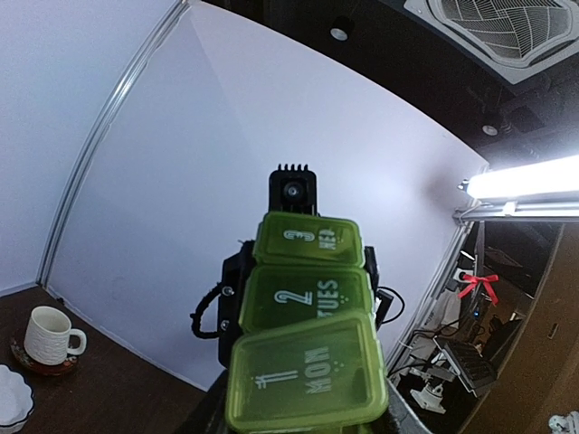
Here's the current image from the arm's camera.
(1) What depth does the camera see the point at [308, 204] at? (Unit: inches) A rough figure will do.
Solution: Around 9 in.
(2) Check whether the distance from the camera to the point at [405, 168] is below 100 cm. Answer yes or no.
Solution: yes
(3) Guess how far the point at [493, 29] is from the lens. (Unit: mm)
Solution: Estimated at 1197 mm.
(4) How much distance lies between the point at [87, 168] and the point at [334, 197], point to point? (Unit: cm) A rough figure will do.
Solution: Straight line: 70 cm.
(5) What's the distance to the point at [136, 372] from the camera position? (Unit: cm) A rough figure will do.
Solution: It's 60 cm away.
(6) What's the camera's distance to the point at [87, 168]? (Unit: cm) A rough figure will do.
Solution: Roughly 72 cm from the viewpoint.
